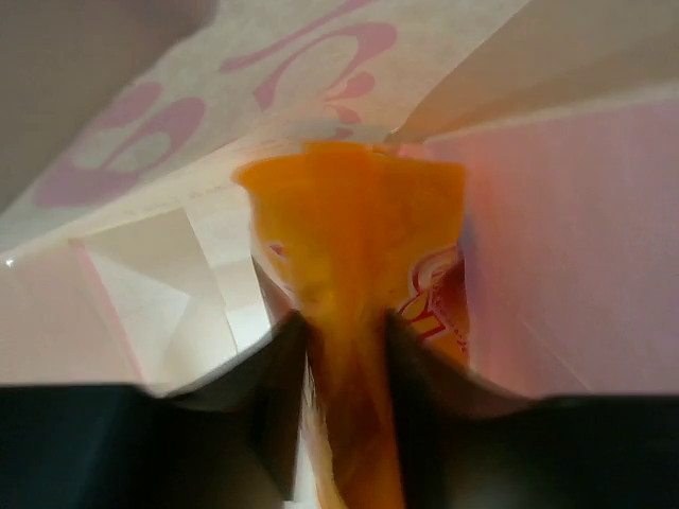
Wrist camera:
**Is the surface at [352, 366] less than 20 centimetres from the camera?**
yes

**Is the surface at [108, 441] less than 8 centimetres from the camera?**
yes

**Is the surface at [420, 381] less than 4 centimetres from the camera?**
no

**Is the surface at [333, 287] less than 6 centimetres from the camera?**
no

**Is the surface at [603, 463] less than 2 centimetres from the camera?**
no

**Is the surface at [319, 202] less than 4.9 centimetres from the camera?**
no

